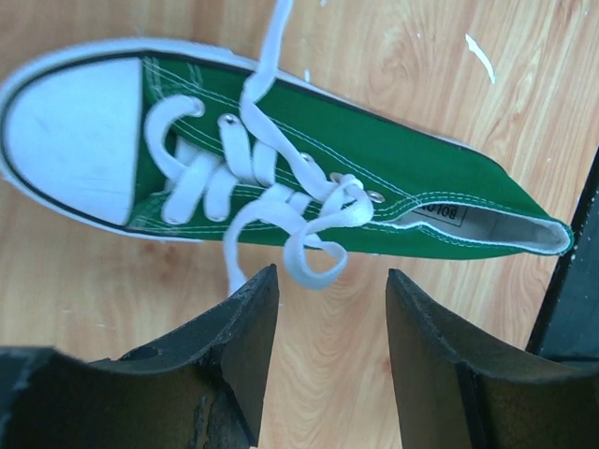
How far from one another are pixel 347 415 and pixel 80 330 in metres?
0.183

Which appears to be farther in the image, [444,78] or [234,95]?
[444,78]

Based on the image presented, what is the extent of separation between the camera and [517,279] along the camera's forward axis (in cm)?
28.2

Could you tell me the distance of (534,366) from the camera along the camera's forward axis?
2.53 inches

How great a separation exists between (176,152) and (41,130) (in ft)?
0.163

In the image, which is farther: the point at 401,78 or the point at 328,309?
the point at 328,309

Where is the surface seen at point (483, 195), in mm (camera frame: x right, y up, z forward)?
(93, 15, 197)

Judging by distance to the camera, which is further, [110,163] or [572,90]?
[572,90]

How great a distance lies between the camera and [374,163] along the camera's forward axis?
188 millimetres

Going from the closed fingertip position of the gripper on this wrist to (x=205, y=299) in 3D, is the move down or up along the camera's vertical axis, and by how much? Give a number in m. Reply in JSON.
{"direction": "down", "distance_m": 0.025}

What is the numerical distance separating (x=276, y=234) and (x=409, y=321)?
0.100m

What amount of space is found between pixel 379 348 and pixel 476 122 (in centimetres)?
16.3

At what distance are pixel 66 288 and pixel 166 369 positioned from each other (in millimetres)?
194

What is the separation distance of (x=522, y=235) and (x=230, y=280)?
6.23 inches

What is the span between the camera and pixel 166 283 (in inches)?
9.27

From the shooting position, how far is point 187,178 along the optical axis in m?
0.172

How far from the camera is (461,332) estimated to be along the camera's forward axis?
8.7 centimetres

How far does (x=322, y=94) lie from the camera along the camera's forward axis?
0.646 ft

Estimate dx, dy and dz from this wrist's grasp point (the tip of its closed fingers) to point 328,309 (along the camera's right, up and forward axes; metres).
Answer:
(0.007, -0.036, 0.111)

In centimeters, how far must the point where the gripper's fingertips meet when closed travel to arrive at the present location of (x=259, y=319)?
4.5

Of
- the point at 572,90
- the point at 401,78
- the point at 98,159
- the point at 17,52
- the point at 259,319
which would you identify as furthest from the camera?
the point at 572,90

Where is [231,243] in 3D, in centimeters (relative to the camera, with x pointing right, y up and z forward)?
(-3.1, -0.9, 19.2)

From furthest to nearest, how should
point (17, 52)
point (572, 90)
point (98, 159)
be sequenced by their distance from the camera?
point (572, 90) → point (17, 52) → point (98, 159)

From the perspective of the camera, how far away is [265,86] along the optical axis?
180mm

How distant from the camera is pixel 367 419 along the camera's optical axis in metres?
0.292

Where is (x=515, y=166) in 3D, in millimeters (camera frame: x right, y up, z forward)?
(143, 38, 256)

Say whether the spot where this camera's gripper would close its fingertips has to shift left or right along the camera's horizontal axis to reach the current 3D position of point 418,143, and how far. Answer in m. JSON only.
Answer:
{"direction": "right", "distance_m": 0.049}
